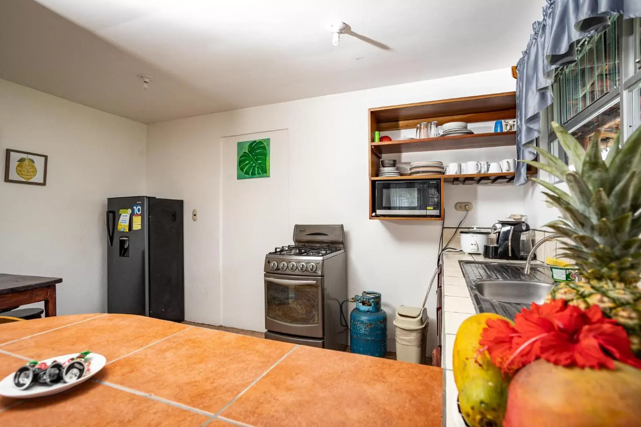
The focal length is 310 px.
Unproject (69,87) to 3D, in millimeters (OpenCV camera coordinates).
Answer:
(-2381, -1191, 2954)

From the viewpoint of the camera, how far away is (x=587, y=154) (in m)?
0.44

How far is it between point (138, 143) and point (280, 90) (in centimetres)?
219

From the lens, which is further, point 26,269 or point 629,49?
point 26,269

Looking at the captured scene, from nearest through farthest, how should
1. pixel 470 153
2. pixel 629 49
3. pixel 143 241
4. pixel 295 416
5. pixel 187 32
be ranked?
1. pixel 295 416
2. pixel 629 49
3. pixel 187 32
4. pixel 470 153
5. pixel 143 241

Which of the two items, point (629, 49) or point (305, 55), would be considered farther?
point (305, 55)

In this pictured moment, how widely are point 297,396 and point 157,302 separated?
3418 mm

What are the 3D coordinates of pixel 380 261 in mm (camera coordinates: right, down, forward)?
(581, 461, 3030)

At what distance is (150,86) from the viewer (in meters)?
2.96

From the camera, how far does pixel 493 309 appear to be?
105 cm

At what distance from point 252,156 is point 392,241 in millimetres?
1810

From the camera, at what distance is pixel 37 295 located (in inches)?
79.3

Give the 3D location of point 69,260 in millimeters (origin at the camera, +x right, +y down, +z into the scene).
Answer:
(-2651, 493, 3307)

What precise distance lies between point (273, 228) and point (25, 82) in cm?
263

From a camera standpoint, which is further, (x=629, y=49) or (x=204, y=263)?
(x=204, y=263)

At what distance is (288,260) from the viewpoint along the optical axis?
264 cm

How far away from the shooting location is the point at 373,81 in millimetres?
2899

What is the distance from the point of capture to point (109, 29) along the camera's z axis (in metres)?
2.04

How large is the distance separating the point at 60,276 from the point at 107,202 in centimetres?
90

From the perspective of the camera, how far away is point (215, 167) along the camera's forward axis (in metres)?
3.72

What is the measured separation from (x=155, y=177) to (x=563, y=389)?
14.8ft

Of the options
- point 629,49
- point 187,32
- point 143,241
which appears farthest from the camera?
point 143,241

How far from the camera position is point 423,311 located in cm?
268
